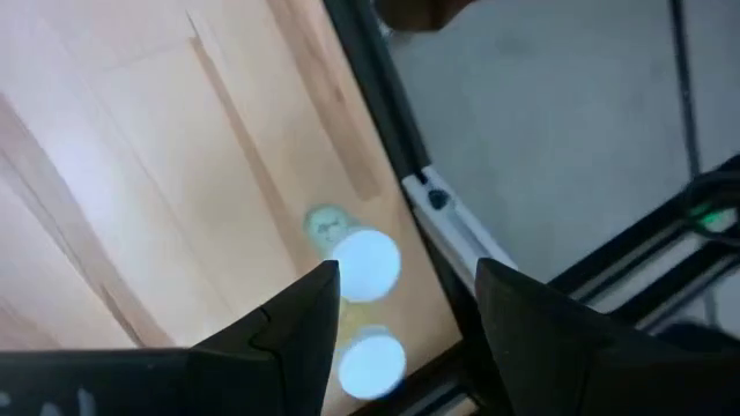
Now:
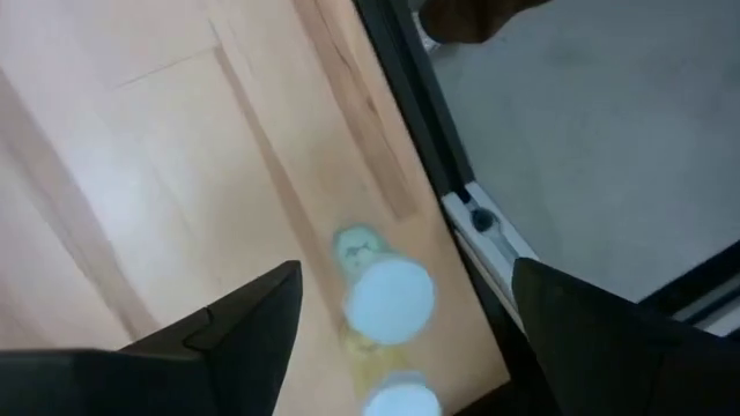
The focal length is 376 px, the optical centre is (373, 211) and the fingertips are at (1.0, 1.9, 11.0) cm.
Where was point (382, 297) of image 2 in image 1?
[355, 261]
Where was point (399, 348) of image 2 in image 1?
[367, 305]
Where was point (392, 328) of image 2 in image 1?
[362, 289]
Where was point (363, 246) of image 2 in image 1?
[333, 224]
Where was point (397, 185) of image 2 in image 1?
[362, 168]
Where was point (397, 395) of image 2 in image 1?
[368, 347]
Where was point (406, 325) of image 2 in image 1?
[375, 286]
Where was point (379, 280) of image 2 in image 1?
[350, 251]
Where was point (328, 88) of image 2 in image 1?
[299, 78]
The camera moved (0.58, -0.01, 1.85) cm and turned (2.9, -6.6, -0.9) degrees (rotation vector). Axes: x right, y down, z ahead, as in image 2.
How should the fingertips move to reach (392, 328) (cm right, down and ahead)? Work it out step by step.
In image 1: (362, 289)
Lens distortion: small
Without the rotation = (362, 289) rotated by (-2.9, 6.6, 0.9) degrees = (404, 310)
Disparity in y = 310 - 328 = -18 px
Pixels from centre = 310 - 211 = 99 px
Depth = (focal length · move down - pixels from centre · move ahead) / disparity = (376 · (-0.01) - 99 · 1.85) / (-18) = (-3.76 - 183.15) / (-18) = -186.91 / (-18) = 10.4 cm
Right of the camera = (x - centre x) · depth / focal length = (392 - 373) · 10.4 / 376 = 0.5 cm
Down from the camera = (y - centre y) · depth / focal length = (328 - 211) · 10.4 / 376 = 3.2 cm
From the fingertips = (right, down, depth) - fingertips = (0.5, 3.2, 10.4) - (1.0, 1.9, 11.0) = (-0.5, 1.3, -0.6) cm
Between the fingers? maybe
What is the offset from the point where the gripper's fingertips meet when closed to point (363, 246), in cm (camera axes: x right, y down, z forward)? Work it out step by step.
In image 1: (333, 224)
Lens distortion: small
Without the rotation = (333, 224) rotated by (-2.9, 6.6, 0.9) degrees = (376, 243)
Disparity in x = 376 - 363 = 13 px
Pixels from centre = 376 - 373 = 3 px
Depth = (focal length · move right - pixels from centre · move ahead) / disparity = (376 · 0.58 - 3 · 1.85) / 13 = (218.08 - 5.55) / 13 = 212.53 / 13 = 16.3 cm
Right of the camera = (x - centre x) · depth / focal length = (363 - 373) · 16.3 / 376 = -0.4 cm
Down from the camera = (y - centre y) · depth / focal length = (246 - 211) · 16.3 / 376 = 1.5 cm
From the fingertips = (right, down, depth) - fingertips = (-0.4, 1.5, 16.3) - (1.0, 1.9, 11.0) = (-1.4, -0.4, 5.3) cm
Between the fingers? no
